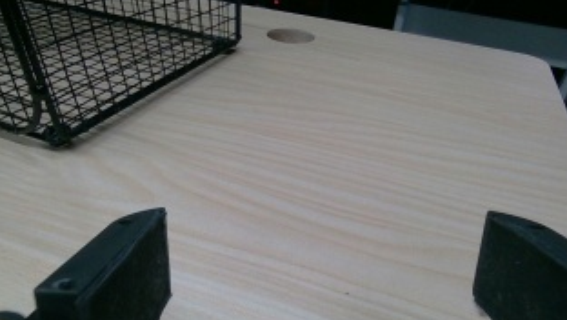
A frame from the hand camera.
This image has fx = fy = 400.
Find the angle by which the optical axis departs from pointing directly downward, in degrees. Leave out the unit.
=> 56
